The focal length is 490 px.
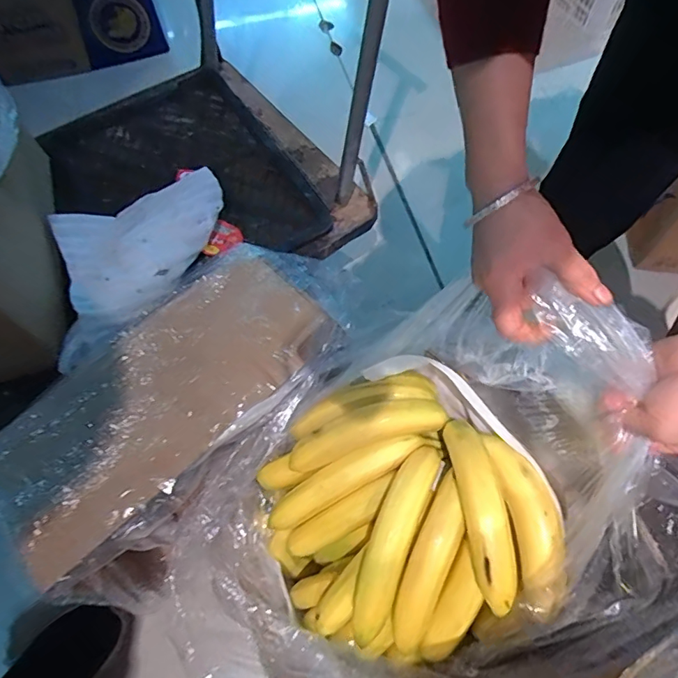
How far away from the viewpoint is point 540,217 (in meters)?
0.345

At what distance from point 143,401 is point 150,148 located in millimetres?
587

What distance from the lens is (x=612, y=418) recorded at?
376mm

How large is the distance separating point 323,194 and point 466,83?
552mm

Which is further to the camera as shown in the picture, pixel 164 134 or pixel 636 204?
pixel 164 134

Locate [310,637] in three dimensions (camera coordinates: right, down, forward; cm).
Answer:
(-3.4, 35.1, 57.1)

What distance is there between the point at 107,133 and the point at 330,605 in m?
0.926

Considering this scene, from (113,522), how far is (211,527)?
0.109m

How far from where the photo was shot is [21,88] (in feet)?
3.791

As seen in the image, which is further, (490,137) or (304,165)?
(304,165)

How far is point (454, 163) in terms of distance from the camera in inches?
48.27

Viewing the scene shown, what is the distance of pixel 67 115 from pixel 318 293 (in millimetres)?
1137

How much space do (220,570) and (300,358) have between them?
276mm

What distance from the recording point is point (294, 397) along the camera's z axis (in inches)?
23.38

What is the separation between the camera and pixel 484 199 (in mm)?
368

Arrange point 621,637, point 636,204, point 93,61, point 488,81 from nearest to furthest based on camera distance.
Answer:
point 488,81 → point 621,637 → point 636,204 → point 93,61

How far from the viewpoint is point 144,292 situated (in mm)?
720

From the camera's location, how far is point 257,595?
1.992 feet

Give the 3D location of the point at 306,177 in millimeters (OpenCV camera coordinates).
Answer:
(-61, -304, 916)

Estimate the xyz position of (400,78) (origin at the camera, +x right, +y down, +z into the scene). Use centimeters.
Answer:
(16.9, -72.0, 134.5)

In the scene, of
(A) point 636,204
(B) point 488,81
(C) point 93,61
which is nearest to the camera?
(B) point 488,81

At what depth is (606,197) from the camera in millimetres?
551

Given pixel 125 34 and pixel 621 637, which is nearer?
pixel 621 637
